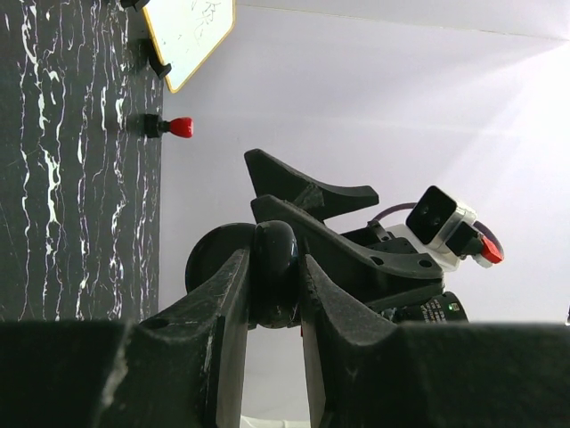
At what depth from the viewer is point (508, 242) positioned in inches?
31.02

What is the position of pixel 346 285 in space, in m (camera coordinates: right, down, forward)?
(0.041, 0.042, 0.209)

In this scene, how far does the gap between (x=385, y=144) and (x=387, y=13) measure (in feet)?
0.957

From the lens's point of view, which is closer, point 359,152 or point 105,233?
point 105,233

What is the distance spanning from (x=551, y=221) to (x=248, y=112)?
0.737 meters

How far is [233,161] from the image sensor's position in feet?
2.482

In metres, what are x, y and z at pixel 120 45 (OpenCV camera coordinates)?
(-0.212, -0.228, 0.463)

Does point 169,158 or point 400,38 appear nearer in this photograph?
point 169,158

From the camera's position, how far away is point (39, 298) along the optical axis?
0.292 metres

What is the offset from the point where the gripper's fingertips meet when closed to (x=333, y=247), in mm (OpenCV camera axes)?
(34, -1, 53)

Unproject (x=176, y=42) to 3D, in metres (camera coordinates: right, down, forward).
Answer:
(-0.171, -0.292, 0.582)

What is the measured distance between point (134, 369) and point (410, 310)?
0.289m

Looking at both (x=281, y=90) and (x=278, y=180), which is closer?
(x=278, y=180)

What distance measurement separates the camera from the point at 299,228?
0.197 m

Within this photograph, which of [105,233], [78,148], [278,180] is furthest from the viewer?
[105,233]

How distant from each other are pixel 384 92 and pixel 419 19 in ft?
0.607

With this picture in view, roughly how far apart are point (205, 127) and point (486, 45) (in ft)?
2.235

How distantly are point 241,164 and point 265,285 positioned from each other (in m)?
0.638

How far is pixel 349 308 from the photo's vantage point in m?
0.087

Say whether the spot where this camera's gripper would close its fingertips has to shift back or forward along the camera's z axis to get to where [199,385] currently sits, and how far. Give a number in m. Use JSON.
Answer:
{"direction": "back", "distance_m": 0.092}

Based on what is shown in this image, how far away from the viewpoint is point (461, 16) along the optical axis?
2.522ft

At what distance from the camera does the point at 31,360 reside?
0.104ft

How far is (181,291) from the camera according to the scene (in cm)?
74.2

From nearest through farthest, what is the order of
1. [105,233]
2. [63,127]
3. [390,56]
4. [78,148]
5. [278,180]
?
[278,180]
[63,127]
[78,148]
[105,233]
[390,56]

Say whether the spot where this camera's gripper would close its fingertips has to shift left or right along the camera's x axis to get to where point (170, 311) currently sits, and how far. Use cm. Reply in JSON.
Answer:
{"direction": "left", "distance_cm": 2.4}

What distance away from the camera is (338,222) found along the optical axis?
77.1cm

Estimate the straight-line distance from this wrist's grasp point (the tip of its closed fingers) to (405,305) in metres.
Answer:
0.112
